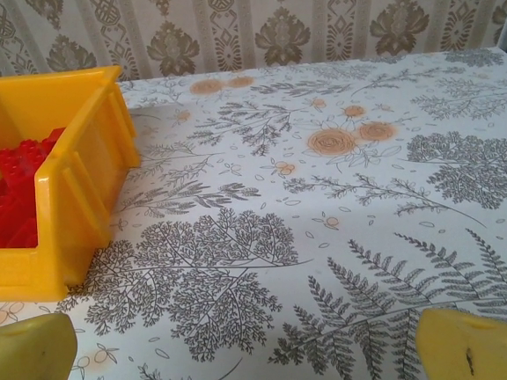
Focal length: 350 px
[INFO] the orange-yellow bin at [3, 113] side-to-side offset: 0.201 m left
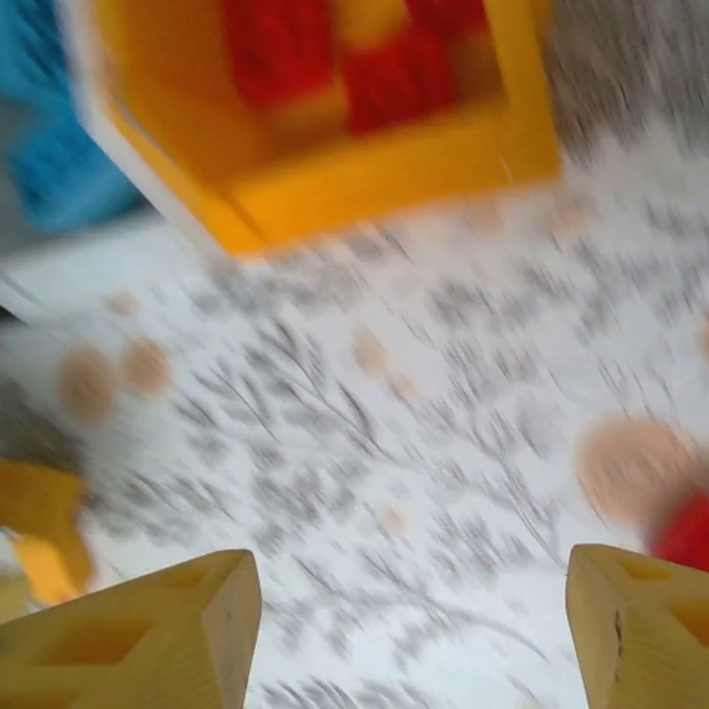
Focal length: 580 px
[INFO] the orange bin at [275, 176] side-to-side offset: 0.042 m left
